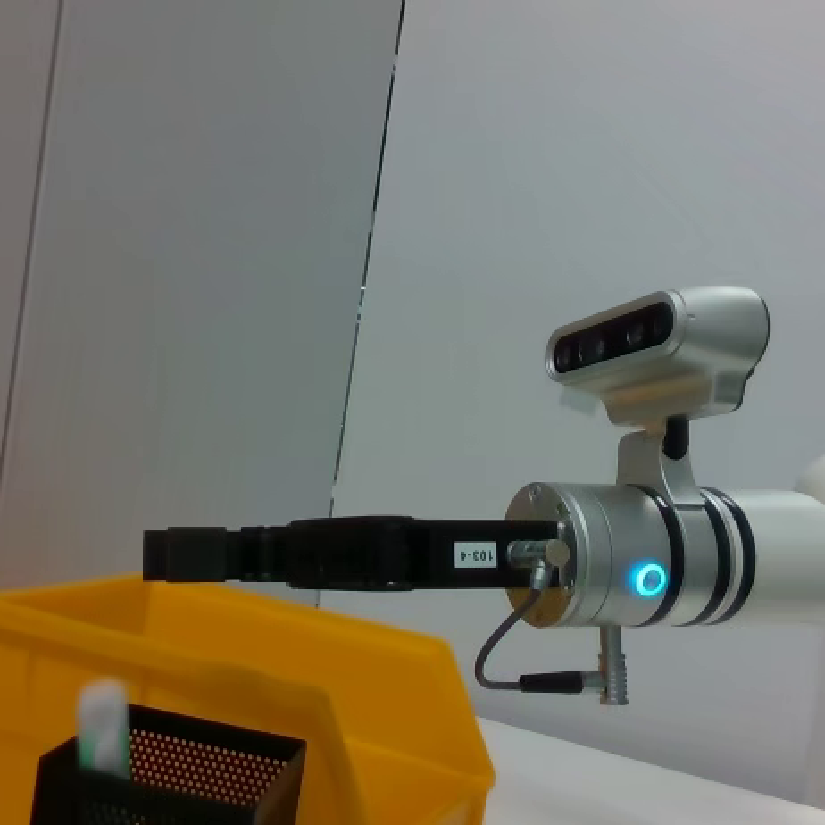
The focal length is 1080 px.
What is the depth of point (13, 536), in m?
0.598
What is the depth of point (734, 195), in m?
0.851
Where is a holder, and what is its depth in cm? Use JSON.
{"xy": [166, 800], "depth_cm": 33.5}
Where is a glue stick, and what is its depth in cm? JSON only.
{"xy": [100, 724], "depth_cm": 35.8}
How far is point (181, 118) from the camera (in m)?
0.684
